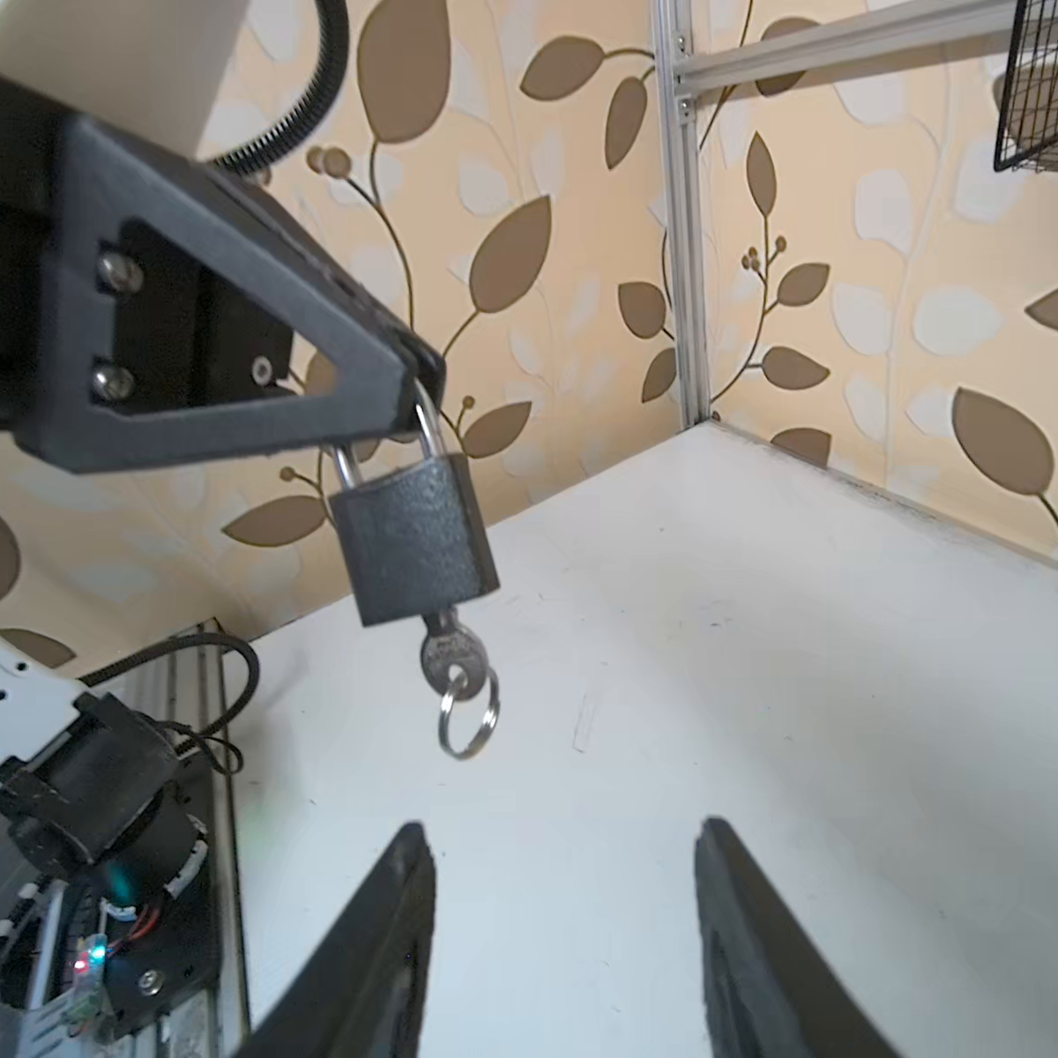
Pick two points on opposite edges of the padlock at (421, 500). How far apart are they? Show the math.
Actual size ≈ 3.1 cm
Endpoints: (334, 523), (472, 487)
Apparent size = √((472 − 334)² + (523 − 487)²) = 143 px
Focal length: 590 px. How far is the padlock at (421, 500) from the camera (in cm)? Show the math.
Distance from the camera = focal length × actual size / apparent size = 590 × 3.1 / 143 = 12.8 cm
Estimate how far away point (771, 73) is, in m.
0.625
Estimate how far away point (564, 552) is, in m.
0.700
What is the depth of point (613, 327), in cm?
84.7
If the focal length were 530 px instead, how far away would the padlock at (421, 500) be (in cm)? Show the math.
Distance from the camera = focal length × actual size / apparent size = 530 × 3.1 / 143 = 11.5 cm
